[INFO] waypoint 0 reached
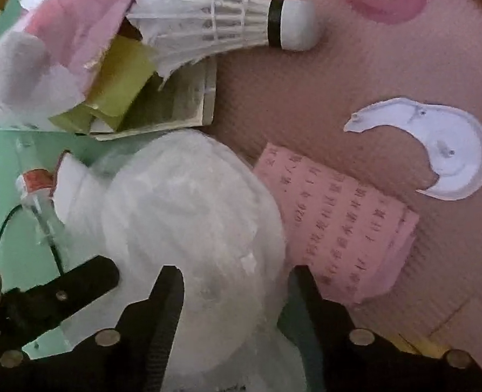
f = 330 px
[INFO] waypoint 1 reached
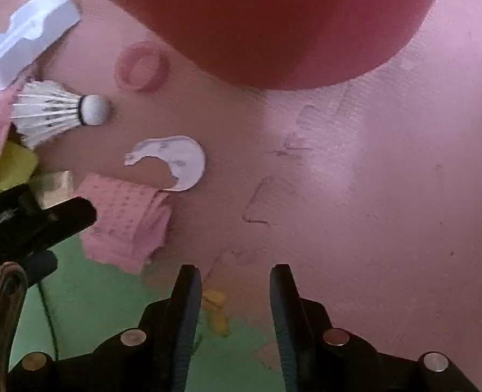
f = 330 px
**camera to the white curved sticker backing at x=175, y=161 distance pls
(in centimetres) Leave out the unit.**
25.0

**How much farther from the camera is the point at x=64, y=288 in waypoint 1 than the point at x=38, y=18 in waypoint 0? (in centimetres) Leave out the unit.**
17.4

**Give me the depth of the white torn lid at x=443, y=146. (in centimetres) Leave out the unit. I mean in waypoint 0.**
13.4

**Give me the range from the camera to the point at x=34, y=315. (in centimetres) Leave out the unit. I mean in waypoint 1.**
29.7

